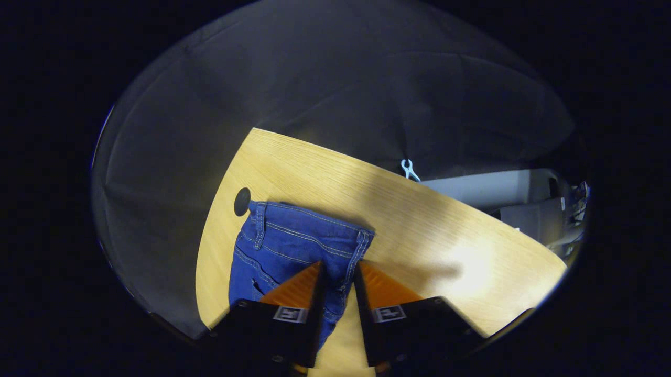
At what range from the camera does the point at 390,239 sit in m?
0.131

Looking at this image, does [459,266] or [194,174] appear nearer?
[459,266]

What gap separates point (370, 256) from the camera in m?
0.135

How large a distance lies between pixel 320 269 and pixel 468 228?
127 mm

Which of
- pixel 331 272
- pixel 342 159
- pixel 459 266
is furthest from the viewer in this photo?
pixel 342 159

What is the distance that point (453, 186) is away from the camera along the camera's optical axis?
67.8 cm

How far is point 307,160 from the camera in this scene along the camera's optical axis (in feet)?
0.675

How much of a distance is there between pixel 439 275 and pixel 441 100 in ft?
1.757

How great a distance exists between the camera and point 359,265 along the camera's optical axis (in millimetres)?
125

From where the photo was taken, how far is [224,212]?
10.70 inches

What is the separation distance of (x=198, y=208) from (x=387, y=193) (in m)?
0.401

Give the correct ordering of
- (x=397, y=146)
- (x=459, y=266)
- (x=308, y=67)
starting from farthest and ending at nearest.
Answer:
(x=397, y=146) > (x=308, y=67) > (x=459, y=266)

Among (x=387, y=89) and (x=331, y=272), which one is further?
(x=387, y=89)

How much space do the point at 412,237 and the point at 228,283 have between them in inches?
11.93

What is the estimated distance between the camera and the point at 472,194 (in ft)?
2.020

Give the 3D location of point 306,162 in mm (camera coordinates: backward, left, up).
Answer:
(-206, 38, 43)

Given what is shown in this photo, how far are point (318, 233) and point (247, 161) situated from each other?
23.1 cm

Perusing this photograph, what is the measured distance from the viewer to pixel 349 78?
306 millimetres

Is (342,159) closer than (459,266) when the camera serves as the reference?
No

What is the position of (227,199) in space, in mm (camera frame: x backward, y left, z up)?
(-279, 212, -15)

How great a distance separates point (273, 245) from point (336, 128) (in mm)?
392

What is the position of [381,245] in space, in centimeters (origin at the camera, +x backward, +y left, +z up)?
(-13.4, -3.8, -5.1)

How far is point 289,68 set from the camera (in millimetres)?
251
